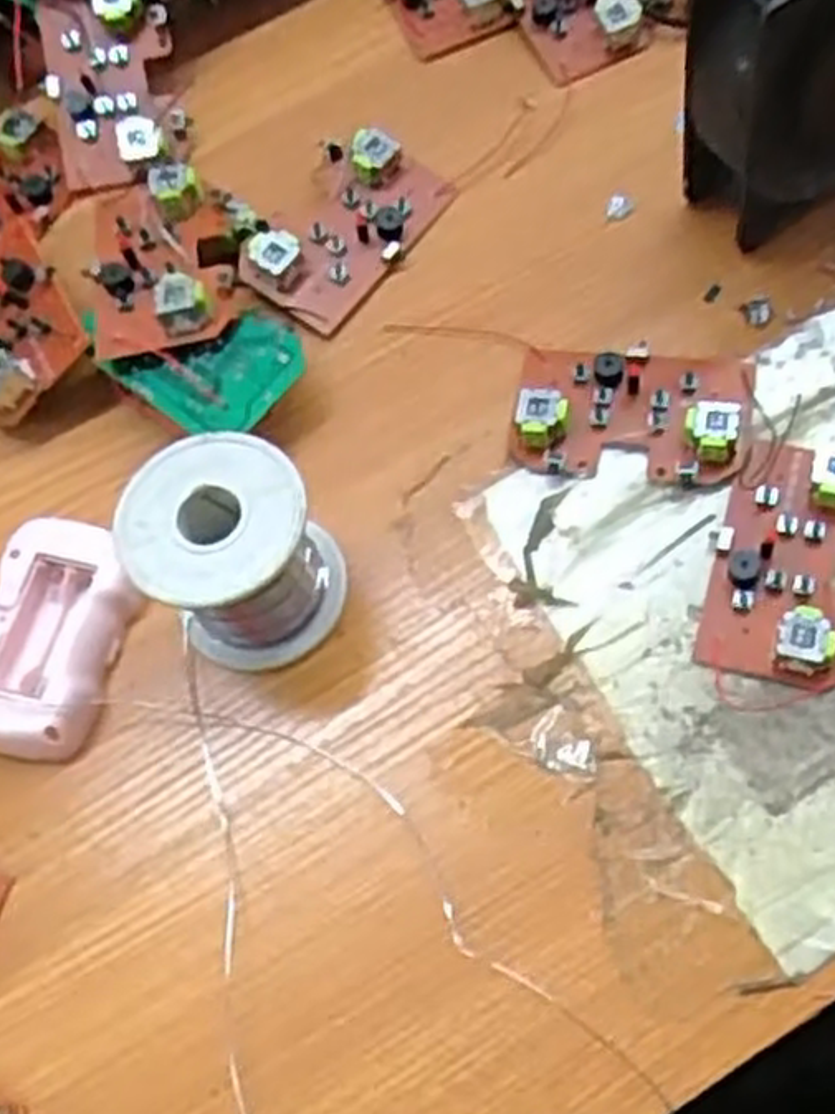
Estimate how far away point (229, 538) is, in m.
0.372
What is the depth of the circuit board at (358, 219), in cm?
48.9
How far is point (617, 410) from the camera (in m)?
0.433
